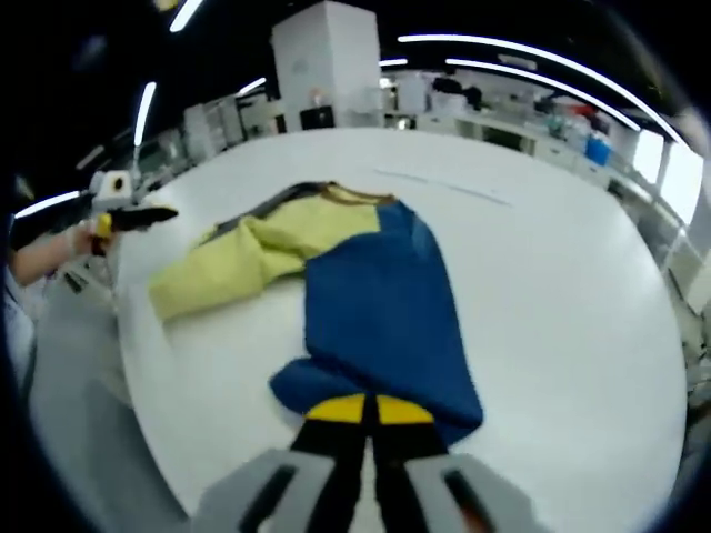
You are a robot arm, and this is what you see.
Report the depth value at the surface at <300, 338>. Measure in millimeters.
approximately 191 millimeters

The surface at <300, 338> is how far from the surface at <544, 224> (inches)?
approximately 15.5 inches

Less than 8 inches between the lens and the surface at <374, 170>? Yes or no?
no

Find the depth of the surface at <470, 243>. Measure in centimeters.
approximately 26.3 centimeters

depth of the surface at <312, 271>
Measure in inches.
approximately 9.0 inches

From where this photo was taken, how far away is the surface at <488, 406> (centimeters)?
approximately 13.5 centimeters

